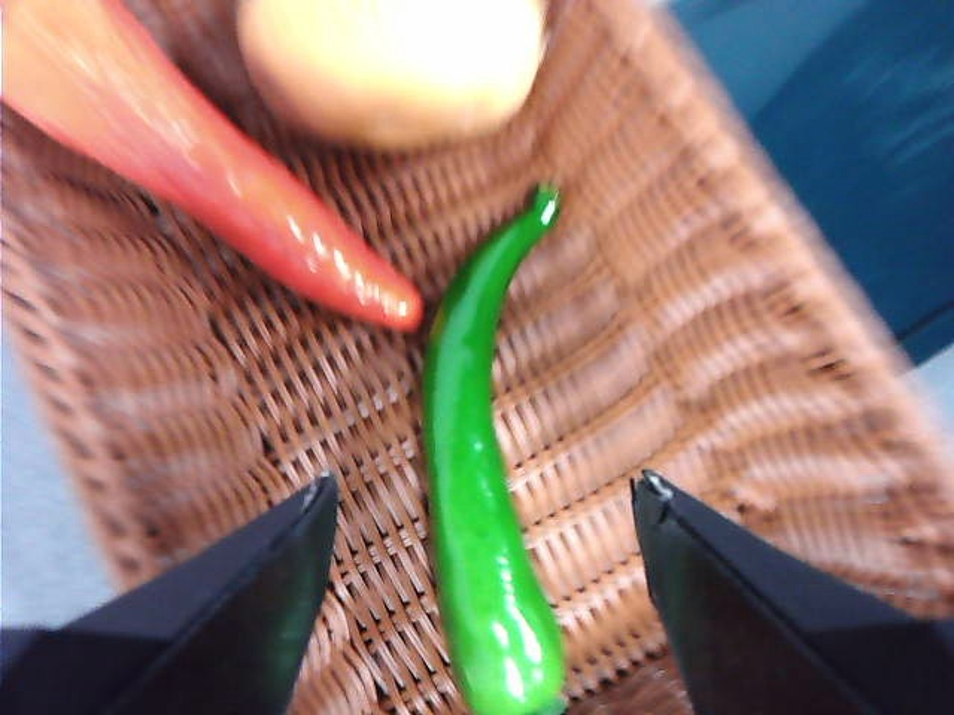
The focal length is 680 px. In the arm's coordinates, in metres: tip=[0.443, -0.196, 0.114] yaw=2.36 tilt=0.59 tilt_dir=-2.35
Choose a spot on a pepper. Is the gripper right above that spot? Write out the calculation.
Pepper: at (480, 514)
Going straight down, the gripper lands at: (489, 503)
Gap right in the picture ≈ -0.003 m
Gap up in the picture ≈ -0.003 m
Picture right, in the arm's axes = (cos(yaw), sin(yaw)) = (cos(2.36), sin(2.36)) = (-0.710, 0.704)
Picture up, in the arm's axes = (-sin(yaw), cos(yaw)) = (-0.704, -0.710)
Move = gap right × picture right + gap up × picture up = -0.003 × (-0.710, 0.704) + (-0.003) × (-0.704, -0.710) = (0.004, 0.000) m
Goal = tip + move = (0.443, -0.196) + (0.004, 0.000) = (0.447, -0.196) m
Length of the move = √(0.004² + 0.000²) = 0.004 m
Lined up (within 0.02 m)? 0.004 < 0.02, so yes
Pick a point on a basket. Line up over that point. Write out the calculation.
Basket: at (701, 449)
Going straight down, the gripper lands at: (489, 503)
Gap right in the picture ≈ 0.072 m
Gap up in the picture ≈ 0.018 m
Picture right, in the arm's axes = (cos(yaw), sin(yaw)) = (cos(2.36), sin(2.36)) = (-0.710, 0.704)
Picture up, in the arm's axes = (-sin(yaw), cos(yaw)) = (-0.704, -0.710)
Move = gap right × picture right + gap up × picture up = 0.072 × (-0.710, 0.704) + 0.018 × (-0.704, -0.710) = (-0.064, 0.038) m
Goal = tip + move = (0.443, -0.196) + (-0.064, 0.038) = (0.379, -0.158) m
Length of the move = √((-0.064)² + 0.038²) = 0.074 m
Lined up before the move (within 0.02 m)? 0.074 ≥ 0.02, so no
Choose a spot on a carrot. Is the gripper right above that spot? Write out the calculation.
Carrot: at (225, 166)
Going straight down, the gripper lands at: (489, 503)
Gap right in the picture ≈ -0.077 m
Gap up in the picture ≈ 0.099 m
Picture right, in the arm's axes = (cos(yaw), sin(yaw)) = (cos(2.36), sin(2.36)) = (-0.710, 0.704)
Picture up, in the arm's axes = (-sin(yaw), cos(yaw)) = (-0.704, -0.710)
Move = gap right × picture right + gap up × picture up = -0.077 × (-0.710, 0.704) + 0.099 × (-0.704, -0.710) = (-0.015, -0.124) m
Goal = tip + move = (0.443, -0.196) + (-0.015, -0.124) = (0.428, -0.320) m
Length of the move = √((-0.015)² + (-0.124)²) = 0.125 m
Lined up (within 0.02 m)? 0.125 ≥ 0.02, so no
